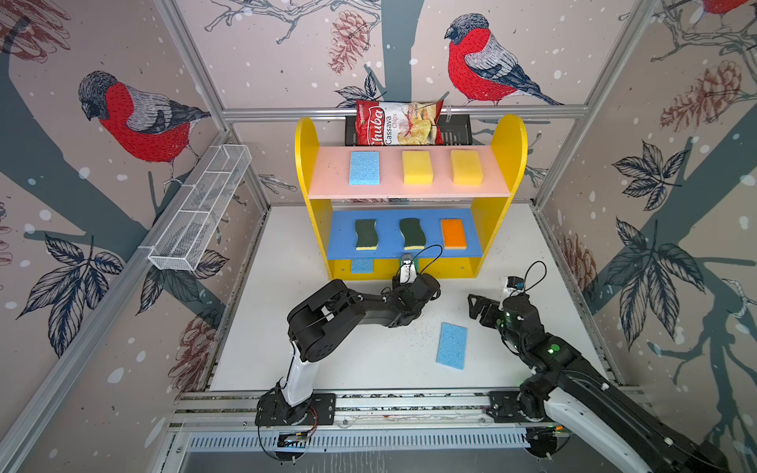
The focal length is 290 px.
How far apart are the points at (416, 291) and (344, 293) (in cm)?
24.5
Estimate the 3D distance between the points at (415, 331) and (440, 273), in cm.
22.4
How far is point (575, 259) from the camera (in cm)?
103.8
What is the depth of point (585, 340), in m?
0.87
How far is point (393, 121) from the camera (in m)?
0.88
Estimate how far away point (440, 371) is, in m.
0.82
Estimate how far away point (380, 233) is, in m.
0.94
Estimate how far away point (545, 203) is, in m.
1.24
